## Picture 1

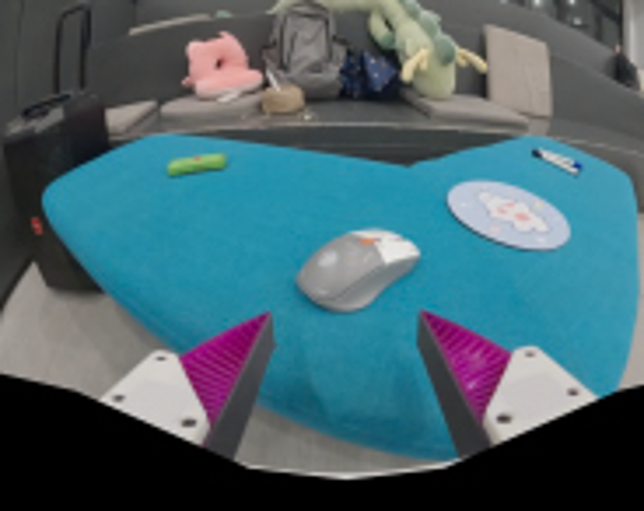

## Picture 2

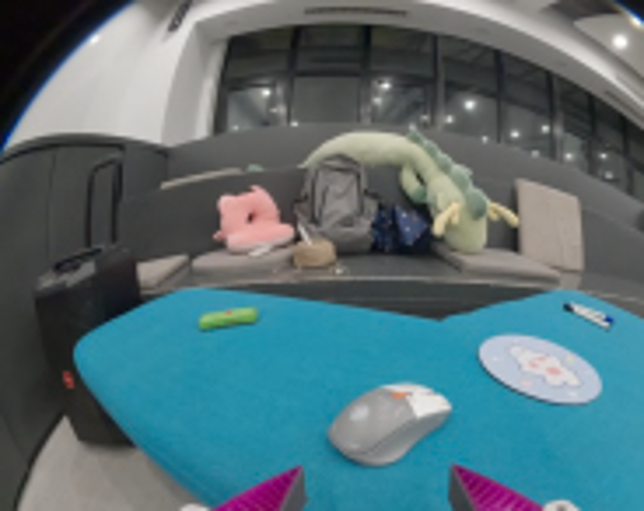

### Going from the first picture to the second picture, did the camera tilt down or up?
up

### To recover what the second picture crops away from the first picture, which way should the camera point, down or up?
down

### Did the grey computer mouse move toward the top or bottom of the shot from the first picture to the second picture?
bottom

